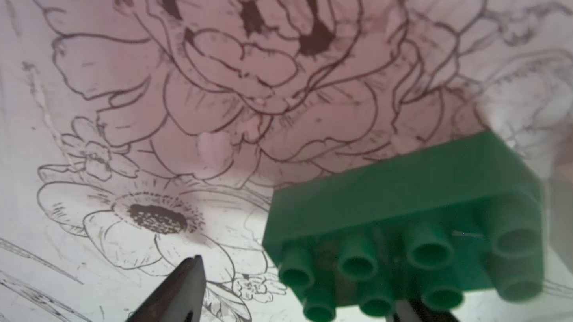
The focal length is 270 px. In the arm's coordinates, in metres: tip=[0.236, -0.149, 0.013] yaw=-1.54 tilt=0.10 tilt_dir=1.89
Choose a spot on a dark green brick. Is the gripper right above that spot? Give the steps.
Dark green brick: pixel (403, 215)
Going straight down, the gripper lands at: (297, 257)
Gap right in the picture ≈ 0.026 m
Gap up in the picture ≈ 0.042 m
Picture right, in the arm's axes = (cos(yaw), sin(yaw)) = (cos(-1.54), sin(-1.54)) = (0.031, -1.000)
Picture up, in the arm's axes = (-sin(yaw), cos(yaw)) = (1.000, 0.031)
Move = gap right × picture right + gap up × picture up = 0.026 × (0.031, -1.000) + 0.042 × (1.000, 0.031) = (0.043, -0.025) m
Target = tip + move = (0.236, -0.149) + (0.043, -0.025) = (0.279, -0.174) m
Distance to move = √(0.043² + (-0.025)²) = 0.050 m
Lined up (within 0.02 m)? 0.050 ≥ 0.02, so no
